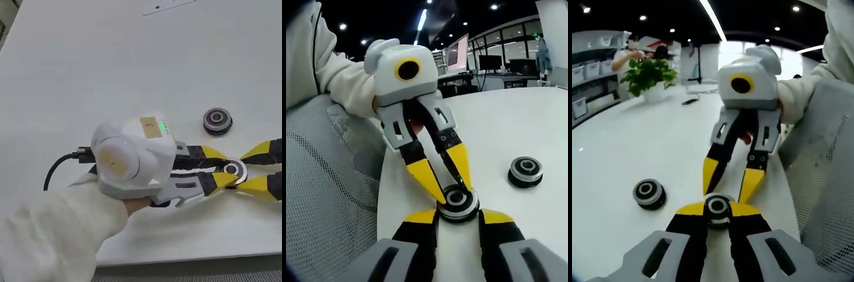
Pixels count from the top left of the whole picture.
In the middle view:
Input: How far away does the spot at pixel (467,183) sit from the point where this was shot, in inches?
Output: Close to 4.7 inches.
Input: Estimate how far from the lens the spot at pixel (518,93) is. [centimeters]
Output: That's 50.1 centimeters.
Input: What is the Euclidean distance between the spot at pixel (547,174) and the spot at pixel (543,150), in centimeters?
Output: It's about 5.9 centimeters.
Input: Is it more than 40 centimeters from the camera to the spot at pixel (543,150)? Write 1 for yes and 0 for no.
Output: 0
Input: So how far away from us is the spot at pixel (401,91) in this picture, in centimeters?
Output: Looks like 14.5 centimeters.
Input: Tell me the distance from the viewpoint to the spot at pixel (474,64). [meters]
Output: Its depth is about 4.173 meters.
